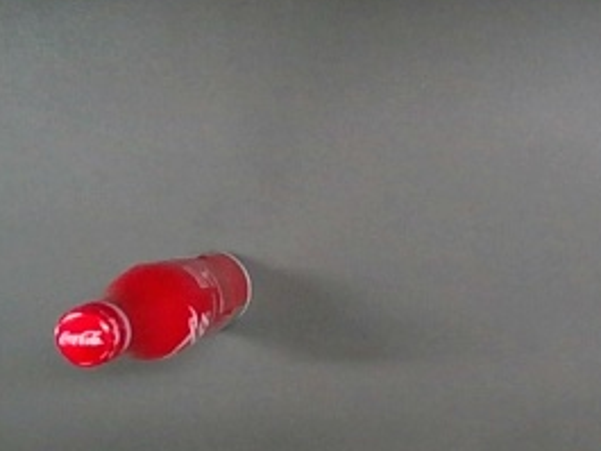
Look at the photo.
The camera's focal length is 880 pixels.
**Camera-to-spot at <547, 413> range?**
55.6 centimetres

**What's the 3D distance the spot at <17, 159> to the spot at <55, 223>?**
4.8 centimetres

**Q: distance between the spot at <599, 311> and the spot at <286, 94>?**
24.7 centimetres

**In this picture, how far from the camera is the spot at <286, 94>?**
57.8 centimetres

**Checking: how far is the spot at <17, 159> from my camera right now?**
61.4 centimetres

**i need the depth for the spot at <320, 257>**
57.9 centimetres

